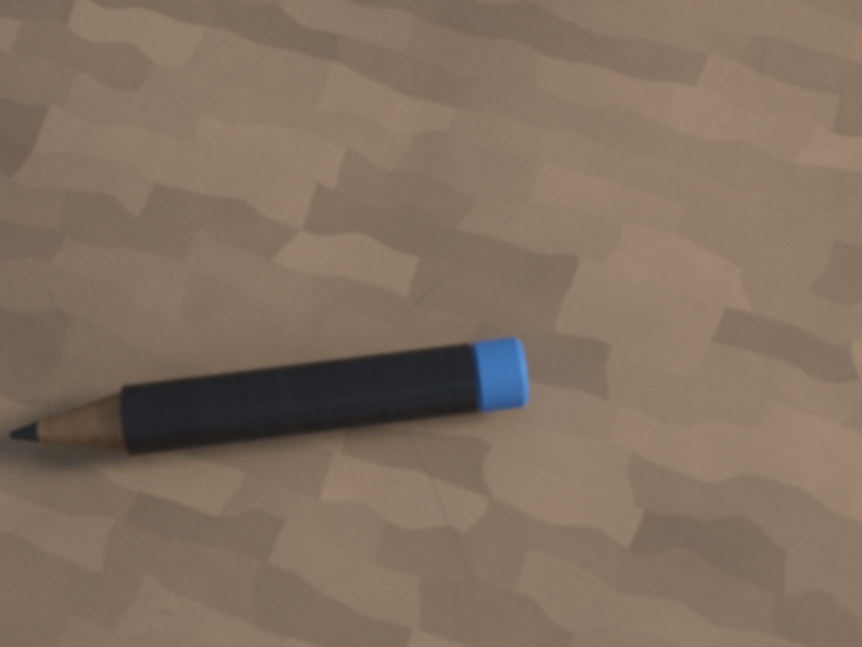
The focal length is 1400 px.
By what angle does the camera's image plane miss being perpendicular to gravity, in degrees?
19 deg
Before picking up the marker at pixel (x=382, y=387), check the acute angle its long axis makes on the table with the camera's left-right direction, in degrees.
7 deg
